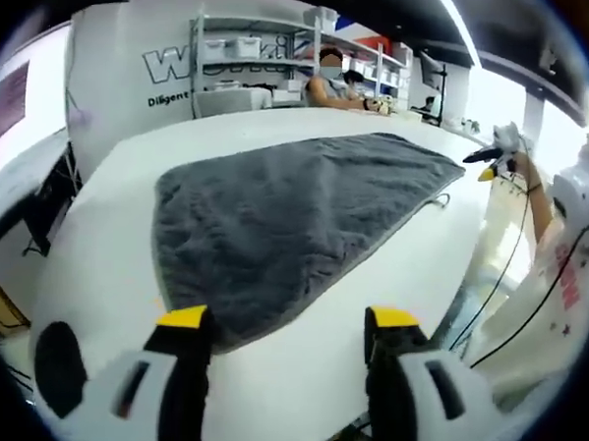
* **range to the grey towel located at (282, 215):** 0.212 m
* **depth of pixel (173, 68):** 1.665 m
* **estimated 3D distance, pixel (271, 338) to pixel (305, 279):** 0.051 m
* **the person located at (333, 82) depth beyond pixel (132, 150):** 1.008 m
